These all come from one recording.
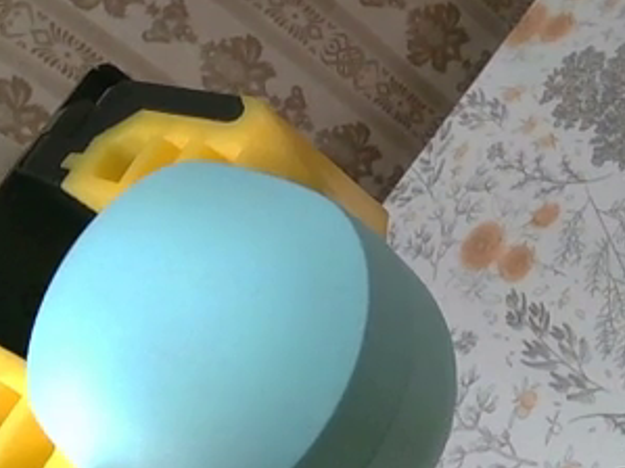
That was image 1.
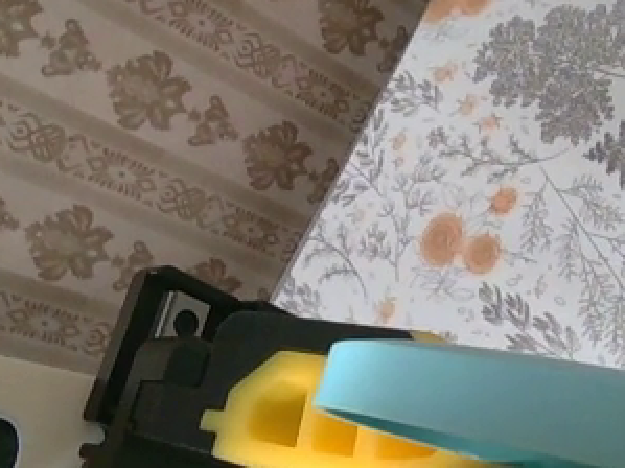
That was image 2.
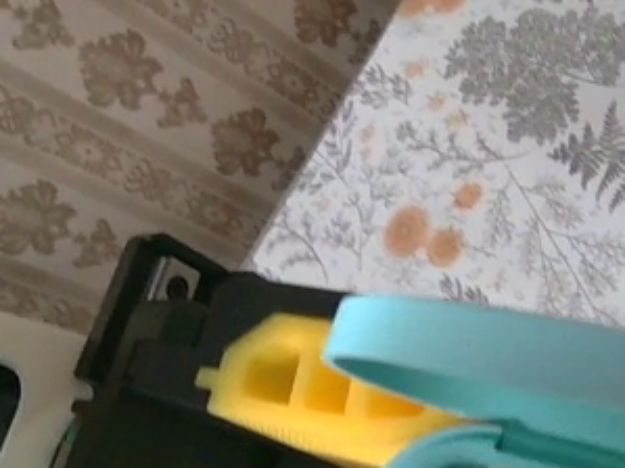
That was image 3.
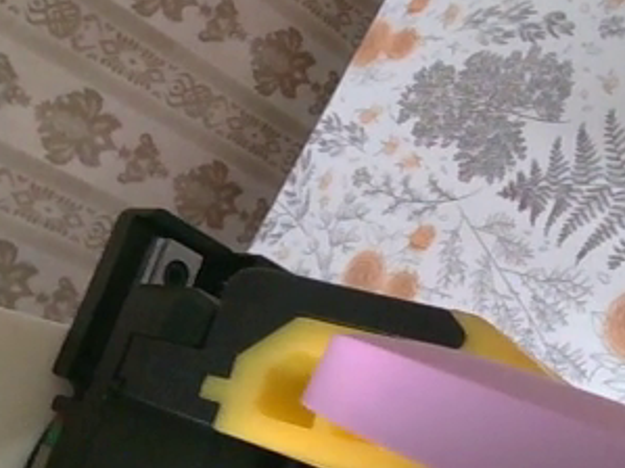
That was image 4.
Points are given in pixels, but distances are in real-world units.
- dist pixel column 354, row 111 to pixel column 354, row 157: 4.7 centimeters
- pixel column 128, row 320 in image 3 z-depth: 17.5 centimeters
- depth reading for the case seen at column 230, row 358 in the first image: 8.9 centimeters
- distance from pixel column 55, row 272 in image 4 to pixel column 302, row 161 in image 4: 23.0 centimeters
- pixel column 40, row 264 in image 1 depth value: 16.6 centimeters
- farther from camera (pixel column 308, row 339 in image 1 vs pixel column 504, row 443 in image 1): pixel column 504, row 443 in image 1
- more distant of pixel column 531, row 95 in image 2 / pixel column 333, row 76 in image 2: pixel column 333, row 76 in image 2
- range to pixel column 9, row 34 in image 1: 64.5 centimeters
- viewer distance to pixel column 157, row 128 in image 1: 14.6 centimeters
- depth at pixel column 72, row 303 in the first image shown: 9.8 centimeters
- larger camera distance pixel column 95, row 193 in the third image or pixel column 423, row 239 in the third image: pixel column 95, row 193 in the third image
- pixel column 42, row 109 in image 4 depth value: 65.9 centimeters
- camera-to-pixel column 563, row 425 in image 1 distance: 47.2 centimeters
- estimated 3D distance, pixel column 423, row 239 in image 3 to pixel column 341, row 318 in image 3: 48.2 centimeters
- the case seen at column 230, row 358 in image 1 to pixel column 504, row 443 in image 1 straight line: 44.2 centimeters
